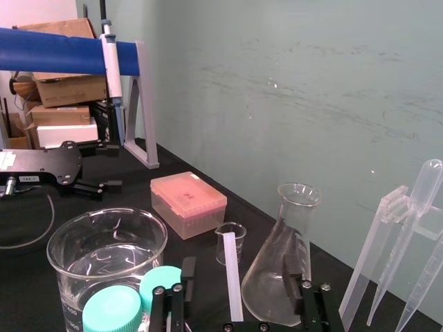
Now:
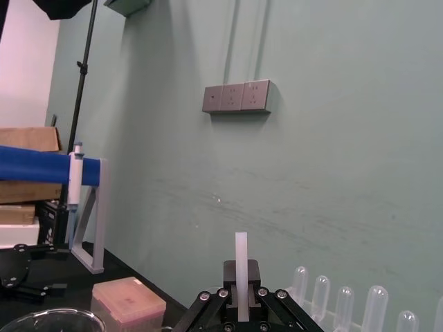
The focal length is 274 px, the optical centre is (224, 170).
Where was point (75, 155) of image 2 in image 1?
[106, 37]
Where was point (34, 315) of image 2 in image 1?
[90, 215]
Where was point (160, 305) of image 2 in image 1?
[221, 200]
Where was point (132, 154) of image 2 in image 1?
[172, 40]
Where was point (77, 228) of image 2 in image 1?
[127, 124]
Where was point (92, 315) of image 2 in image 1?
[149, 214]
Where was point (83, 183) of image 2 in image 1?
[122, 73]
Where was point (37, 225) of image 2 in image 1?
[94, 125]
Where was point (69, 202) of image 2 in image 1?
[111, 95]
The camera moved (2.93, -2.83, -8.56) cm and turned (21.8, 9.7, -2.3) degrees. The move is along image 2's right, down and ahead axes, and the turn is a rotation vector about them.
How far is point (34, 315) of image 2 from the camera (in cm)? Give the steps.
Same point in image 1: (90, 215)
Lens distortion: small
Without the rotation = (90, 215) rotated by (-21.8, -9.7, 2.3) degrees = (-7, 341)
Parallax in x = -7 - 34 = -41 px
Pixels from centre = -7 - 224 = -231 px
Depth = (focal length * move right - pixels from centre * move ahead) / parallax = (274 * 2.93 - (-231) * (-8.56)) / (-41) = (802.82 - 1977.36) / (-41) = -1174.54 / (-41) = 28.6 cm
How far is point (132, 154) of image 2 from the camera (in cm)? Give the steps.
Same point in image 1: (172, 40)
Lens distortion: small
Without the rotation = (172, 40) rotated by (-21.8, -9.7, 2.3) degrees = (132, 147)
Parallax in y = 147 - 154 = -7 px, too small to triangulate
Estimated depth: about 131.3 cm
